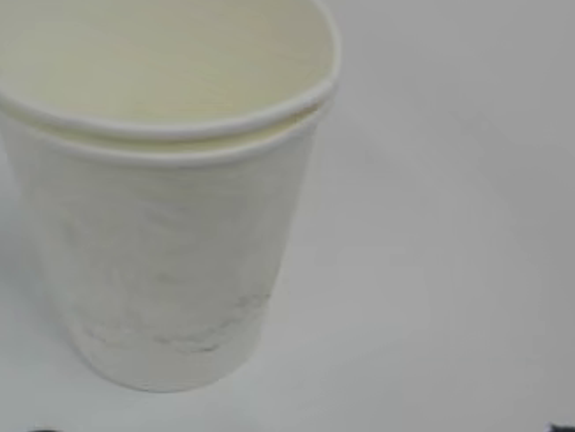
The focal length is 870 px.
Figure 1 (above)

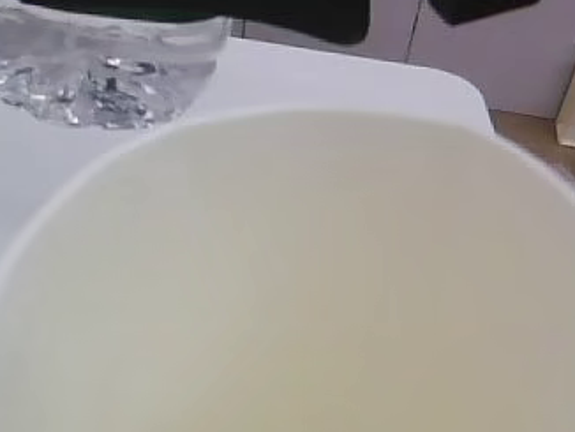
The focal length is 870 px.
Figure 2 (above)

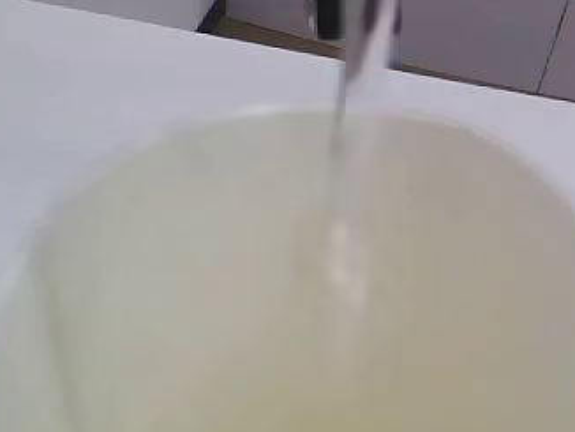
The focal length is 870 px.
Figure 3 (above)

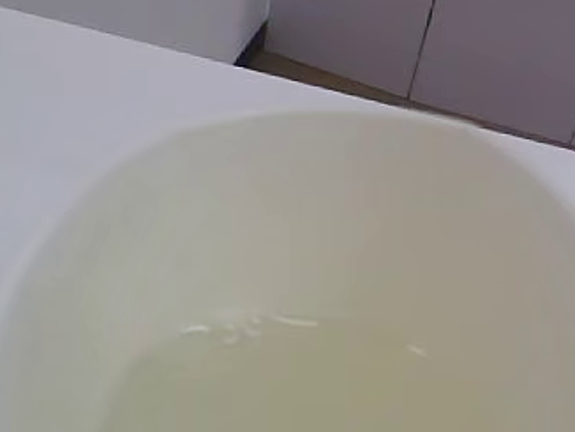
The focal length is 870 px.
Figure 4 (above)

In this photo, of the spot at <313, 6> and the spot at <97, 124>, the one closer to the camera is the spot at <97, 124>.
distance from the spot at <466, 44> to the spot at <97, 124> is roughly 172.2 cm
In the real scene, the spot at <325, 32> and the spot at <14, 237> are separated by 185.6 cm, point to point.
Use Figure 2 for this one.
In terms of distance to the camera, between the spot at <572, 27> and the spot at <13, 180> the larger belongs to the spot at <572, 27>.
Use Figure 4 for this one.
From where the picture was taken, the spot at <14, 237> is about 35.9 cm away.
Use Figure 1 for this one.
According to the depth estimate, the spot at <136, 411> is 21.4 cm from the camera.
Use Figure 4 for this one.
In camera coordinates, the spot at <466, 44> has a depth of 205.1 cm.
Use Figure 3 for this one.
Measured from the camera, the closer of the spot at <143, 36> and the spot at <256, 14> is the spot at <143, 36>.
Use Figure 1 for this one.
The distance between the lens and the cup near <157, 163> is 15.8 cm.
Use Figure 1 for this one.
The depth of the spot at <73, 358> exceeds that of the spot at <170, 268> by 4.3 cm.
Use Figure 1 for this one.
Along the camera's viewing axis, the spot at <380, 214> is 27.2 cm out.
